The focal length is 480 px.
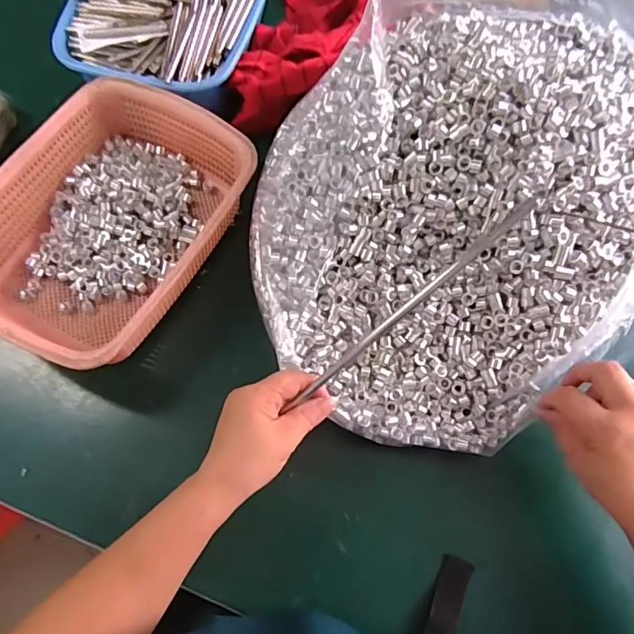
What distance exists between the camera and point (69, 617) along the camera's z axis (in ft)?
1.04

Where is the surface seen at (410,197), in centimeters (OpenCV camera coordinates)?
(8.5, -10.6, 45.7)

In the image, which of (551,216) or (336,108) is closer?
(551,216)

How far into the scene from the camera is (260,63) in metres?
0.57

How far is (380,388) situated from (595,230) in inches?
9.30

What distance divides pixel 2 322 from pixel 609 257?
540 millimetres

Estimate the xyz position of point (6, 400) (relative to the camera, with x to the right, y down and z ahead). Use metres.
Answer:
(-0.308, 0.085, 0.468)

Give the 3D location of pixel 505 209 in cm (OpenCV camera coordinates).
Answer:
(16.7, -9.2, 44.4)

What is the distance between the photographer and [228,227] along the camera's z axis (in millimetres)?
548

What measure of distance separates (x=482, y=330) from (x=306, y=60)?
34.0 cm

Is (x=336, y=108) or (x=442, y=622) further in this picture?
(x=336, y=108)

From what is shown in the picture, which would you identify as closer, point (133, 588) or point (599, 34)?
point (133, 588)

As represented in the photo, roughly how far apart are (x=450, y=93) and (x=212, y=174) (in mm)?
266

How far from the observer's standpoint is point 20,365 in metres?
0.48

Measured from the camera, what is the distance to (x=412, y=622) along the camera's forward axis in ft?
1.28

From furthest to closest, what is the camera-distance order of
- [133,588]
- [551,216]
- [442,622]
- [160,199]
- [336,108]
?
[160,199] > [336,108] > [551,216] > [442,622] > [133,588]

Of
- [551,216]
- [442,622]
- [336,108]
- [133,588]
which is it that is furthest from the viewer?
[336,108]

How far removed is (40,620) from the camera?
0.32 metres

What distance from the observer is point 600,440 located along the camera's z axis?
1.206 feet

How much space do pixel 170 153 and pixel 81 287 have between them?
18.6cm

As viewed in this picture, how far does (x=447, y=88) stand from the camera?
0.46m

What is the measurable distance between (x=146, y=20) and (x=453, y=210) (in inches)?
16.09

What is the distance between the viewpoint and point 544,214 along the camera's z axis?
1.445 feet
